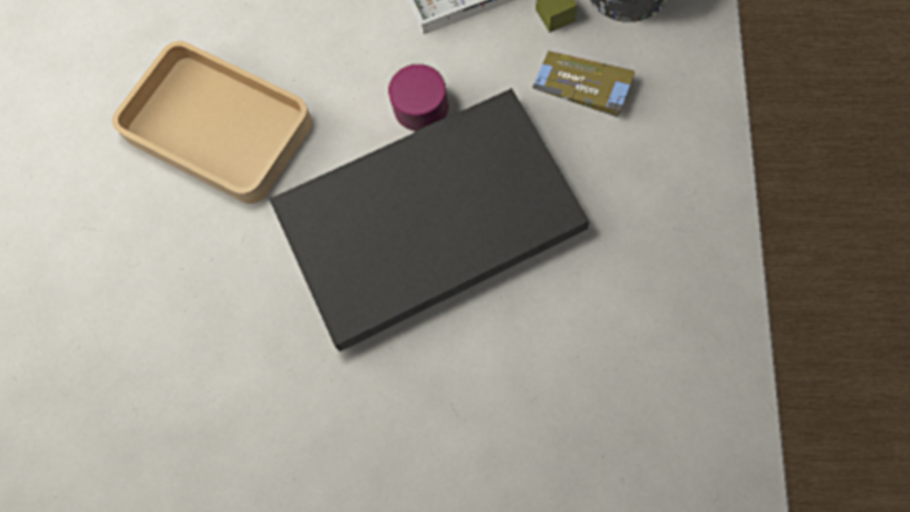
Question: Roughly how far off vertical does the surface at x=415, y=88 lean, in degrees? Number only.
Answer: 90

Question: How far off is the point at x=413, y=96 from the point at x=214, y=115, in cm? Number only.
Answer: 18.7

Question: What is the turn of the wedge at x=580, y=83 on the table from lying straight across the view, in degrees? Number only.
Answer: 23

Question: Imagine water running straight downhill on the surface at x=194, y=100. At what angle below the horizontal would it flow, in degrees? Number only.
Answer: 0

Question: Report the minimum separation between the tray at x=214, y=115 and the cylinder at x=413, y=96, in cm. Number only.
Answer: 7.3

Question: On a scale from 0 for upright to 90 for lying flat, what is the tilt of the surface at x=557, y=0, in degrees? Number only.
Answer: 89

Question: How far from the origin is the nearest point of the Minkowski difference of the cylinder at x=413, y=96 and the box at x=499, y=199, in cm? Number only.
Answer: 0.5

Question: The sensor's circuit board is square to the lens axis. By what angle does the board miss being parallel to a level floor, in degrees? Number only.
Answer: 18

